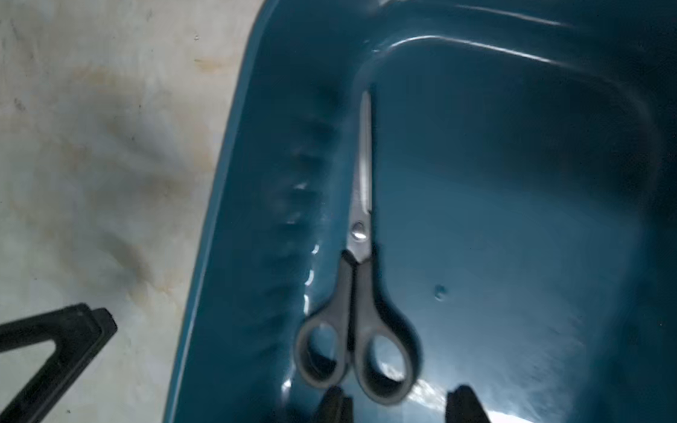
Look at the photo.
Is pixel 501,77 more remote from the camera than pixel 376,386? (Y/N) N.
Need depth of the steel blades @ 361,162 from the camera. Approx. 188 millimetres.
Which is at a greater distance from the camera, pixel 493,354 or pixel 206,109? Pixel 206,109.
Calculate the distance from the steel blades @ 361,162 to pixel 493,354. Approx. 99 millimetres.
What's the depth to pixel 483,307? Approx. 176 millimetres.
Guess how far pixel 411,356 is from the lens. Approx. 191 millimetres.
how far away is pixel 408,407 from the camera in this shot Approx. 198 millimetres.
